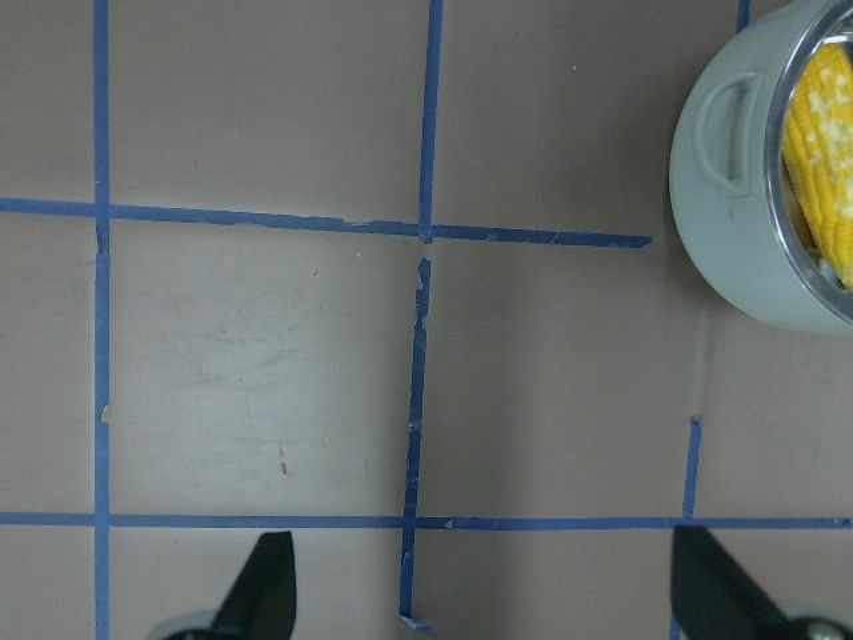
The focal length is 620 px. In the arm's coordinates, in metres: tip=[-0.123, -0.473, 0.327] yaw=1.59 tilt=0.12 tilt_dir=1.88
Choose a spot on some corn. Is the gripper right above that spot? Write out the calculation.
Corn: at (819, 123)
Spot straight below the gripper: (401, 363)
Offset right in the image: about 0.274 m
Offset up in the image: about 0.164 m
Image right, in the arm's axes = (cos(yaw), sin(yaw)) = (cos(1.59), sin(1.59)) = (-0.019, 1.000)
Image up, in the arm's axes = (-sin(yaw), cos(yaw)) = (-1.000, -0.019)
Move = offset right * image right + offset up * image up = 0.274 * (-0.019, 1.000) + 0.164 * (-1.000, -0.019) = (-0.169, 0.271) m
Target = tip + move = (-0.123, -0.473) + (-0.169, 0.271) = (-0.292, -0.202) m
Distance to move = sqrt((-0.169)^2 + 0.271^2) = 0.319 m
Lined up (within 0.02 m)? 0.319 >= 0.02, so no
